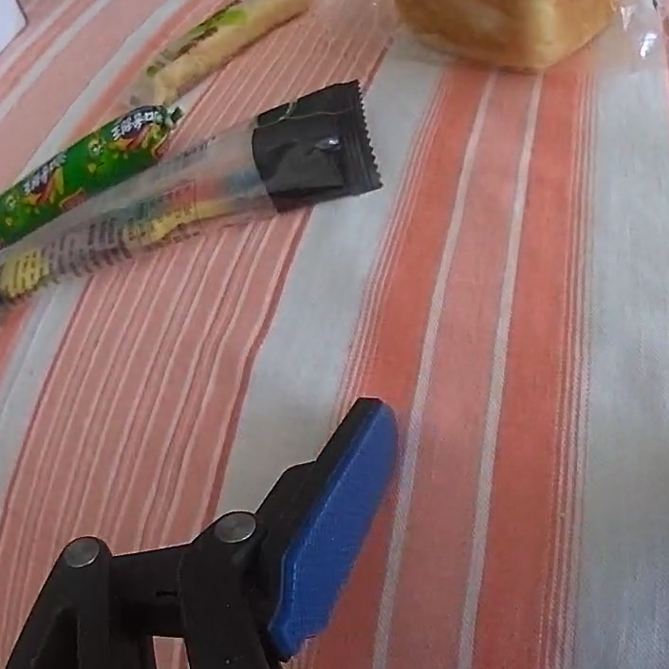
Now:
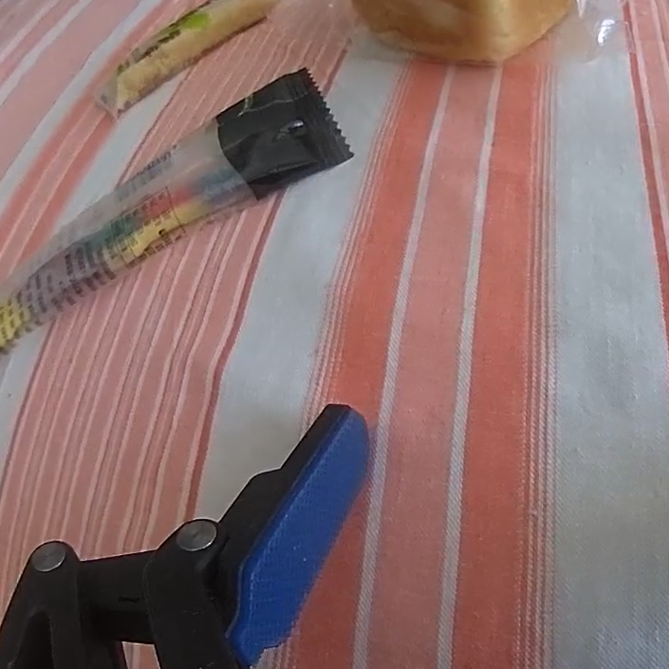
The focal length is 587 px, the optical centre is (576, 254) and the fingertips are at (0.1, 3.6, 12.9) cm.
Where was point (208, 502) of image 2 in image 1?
[234, 490]
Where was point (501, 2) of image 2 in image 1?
[547, 10]
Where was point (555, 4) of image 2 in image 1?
[599, 15]
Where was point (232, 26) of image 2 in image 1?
[272, 20]
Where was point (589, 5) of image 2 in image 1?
[634, 18]
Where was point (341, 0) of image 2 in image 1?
out of view
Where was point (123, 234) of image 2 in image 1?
[146, 219]
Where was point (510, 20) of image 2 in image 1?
[554, 28]
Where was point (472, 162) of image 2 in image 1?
[511, 167]
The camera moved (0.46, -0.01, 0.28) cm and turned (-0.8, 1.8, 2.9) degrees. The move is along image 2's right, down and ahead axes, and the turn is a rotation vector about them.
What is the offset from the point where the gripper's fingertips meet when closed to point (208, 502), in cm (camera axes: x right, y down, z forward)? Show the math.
Same point in image 1: (234, 490)
Lens distortion: too large to triangulate
Depth by eye ≈ 10.4 cm
Right of the camera ≈ -8.3 cm
Down from the camera ≈ 5.6 cm
From the fingertips = (right, down, depth) − fingertips = (-8.3, 5.6, 10.4) − (0.1, 3.6, 12.9) = (-8.4, 2.0, -2.5) cm
If I closed now, would that point be between the fingertips? no
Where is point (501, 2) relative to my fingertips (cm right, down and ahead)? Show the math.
Same point in image 1: (547, 10)
Lens distortion: too large to triangulate
Depth by eye ≈ 17.0 cm
Right of the camera ≈ -2.3 cm
Down from the camera ≈ -7.9 cm
From the fingertips = (right, down, depth) − fingertips = (-2.3, -7.9, 17.0) − (0.1, 3.6, 12.9) = (-2.4, -11.5, 4.1) cm
If I closed now, would that point be between the fingertips? no
